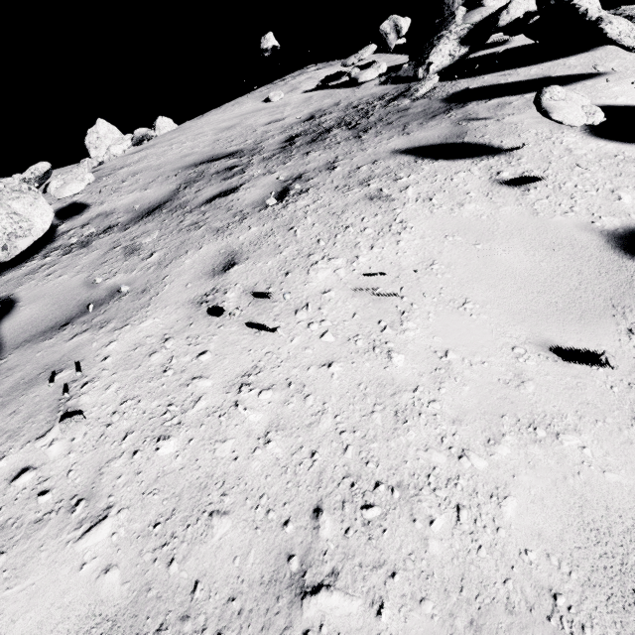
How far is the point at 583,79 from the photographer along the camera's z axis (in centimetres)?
443

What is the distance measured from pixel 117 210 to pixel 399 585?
5.50 m

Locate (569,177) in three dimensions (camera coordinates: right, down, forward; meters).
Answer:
(2.18, -1.22, 2.75)

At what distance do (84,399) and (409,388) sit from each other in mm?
1769

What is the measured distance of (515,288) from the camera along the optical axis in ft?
6.69

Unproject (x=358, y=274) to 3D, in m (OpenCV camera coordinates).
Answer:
(0.30, -0.31, 2.29)

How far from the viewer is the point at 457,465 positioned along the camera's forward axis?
1.29m

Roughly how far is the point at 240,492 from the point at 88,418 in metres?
0.97

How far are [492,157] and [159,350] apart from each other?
3.43 m

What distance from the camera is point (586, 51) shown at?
5.49 metres

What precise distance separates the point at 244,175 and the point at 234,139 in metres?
2.56

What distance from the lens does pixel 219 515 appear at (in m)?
1.25

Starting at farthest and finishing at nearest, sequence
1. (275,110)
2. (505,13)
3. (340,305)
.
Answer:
(275,110) → (505,13) → (340,305)

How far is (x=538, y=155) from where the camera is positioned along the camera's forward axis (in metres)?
3.04

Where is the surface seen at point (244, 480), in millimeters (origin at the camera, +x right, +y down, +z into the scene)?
(-307, 687, 1337)

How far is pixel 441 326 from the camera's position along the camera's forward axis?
1894 millimetres

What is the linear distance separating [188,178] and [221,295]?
12.6 ft

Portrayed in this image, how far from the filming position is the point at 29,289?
3406mm

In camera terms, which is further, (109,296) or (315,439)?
(109,296)

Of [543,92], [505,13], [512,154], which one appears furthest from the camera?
[505,13]

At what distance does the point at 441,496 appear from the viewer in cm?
122

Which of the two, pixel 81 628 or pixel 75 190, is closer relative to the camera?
pixel 81 628
